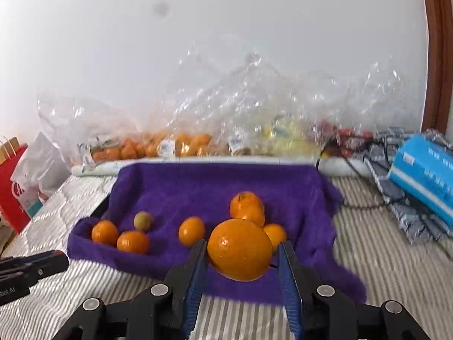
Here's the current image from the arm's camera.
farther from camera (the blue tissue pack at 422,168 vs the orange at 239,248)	The blue tissue pack
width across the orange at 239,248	3.2cm
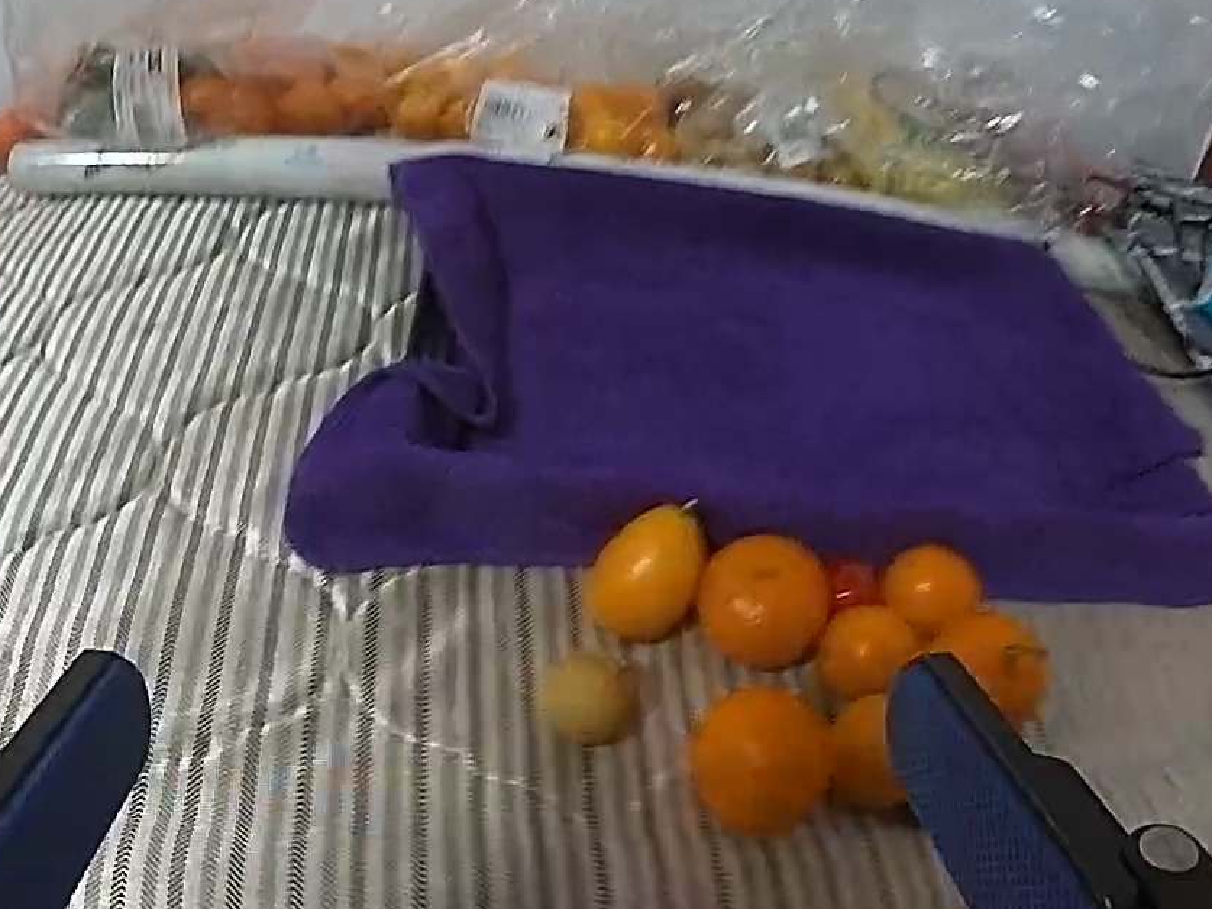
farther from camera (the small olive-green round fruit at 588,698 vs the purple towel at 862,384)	The purple towel
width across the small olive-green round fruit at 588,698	2.8cm
